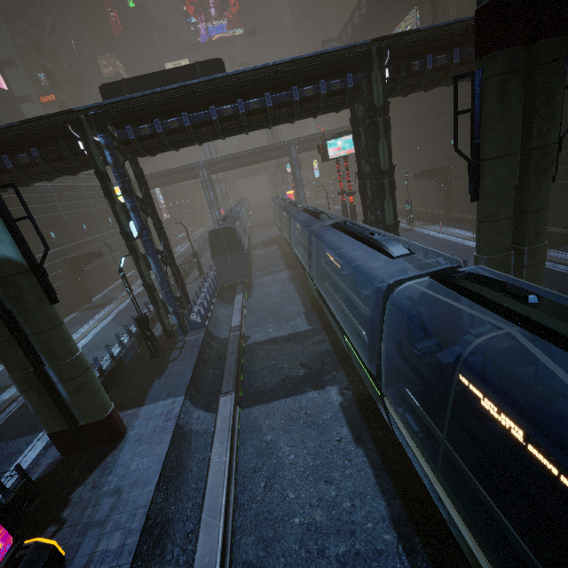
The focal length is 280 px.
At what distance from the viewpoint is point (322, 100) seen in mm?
13930

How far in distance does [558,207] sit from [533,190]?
15953mm

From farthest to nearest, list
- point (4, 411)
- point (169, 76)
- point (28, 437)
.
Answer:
point (169, 76), point (4, 411), point (28, 437)

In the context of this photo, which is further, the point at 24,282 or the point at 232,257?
the point at 232,257

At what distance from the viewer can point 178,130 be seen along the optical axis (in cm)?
1377

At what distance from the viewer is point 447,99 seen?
2667cm

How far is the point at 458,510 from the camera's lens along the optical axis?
4.25m

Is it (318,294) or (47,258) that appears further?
(47,258)

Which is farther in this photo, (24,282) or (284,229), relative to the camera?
(284,229)

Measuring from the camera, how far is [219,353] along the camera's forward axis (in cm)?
1600

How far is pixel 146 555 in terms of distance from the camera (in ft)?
23.0

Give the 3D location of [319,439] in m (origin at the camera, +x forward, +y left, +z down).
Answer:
(9.77, -1.21, 5.36)

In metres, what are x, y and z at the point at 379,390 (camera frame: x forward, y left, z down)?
(7.64, -2.57, 2.85)

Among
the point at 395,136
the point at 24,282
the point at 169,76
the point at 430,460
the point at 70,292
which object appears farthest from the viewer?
the point at 395,136

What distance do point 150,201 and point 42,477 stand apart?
44.4ft

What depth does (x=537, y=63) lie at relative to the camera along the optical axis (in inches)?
290

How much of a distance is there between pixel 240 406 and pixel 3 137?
1605 cm

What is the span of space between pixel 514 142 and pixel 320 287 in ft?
28.0

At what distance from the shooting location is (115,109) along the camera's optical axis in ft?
42.3

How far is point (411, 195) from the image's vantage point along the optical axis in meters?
37.4

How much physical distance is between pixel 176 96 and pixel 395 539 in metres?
17.7

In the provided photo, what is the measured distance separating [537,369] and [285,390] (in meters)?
9.39

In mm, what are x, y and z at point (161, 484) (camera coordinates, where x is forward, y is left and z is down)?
(8547, 3672, 6023)
